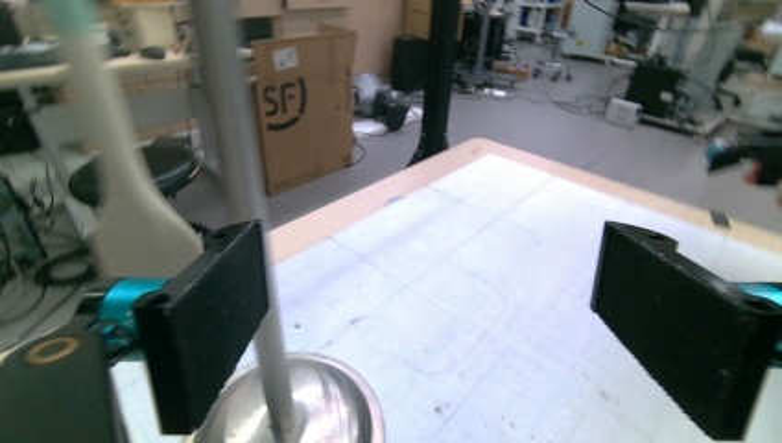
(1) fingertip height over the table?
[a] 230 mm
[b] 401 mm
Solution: [a] 230 mm
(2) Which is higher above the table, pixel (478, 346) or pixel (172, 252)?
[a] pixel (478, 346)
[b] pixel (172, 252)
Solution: [b] pixel (172, 252)
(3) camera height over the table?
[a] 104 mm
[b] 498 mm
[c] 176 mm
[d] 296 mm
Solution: [d] 296 mm
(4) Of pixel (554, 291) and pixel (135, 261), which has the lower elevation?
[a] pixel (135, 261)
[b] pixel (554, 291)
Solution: [b] pixel (554, 291)
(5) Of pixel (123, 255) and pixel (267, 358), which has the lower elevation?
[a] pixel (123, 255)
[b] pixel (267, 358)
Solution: [b] pixel (267, 358)
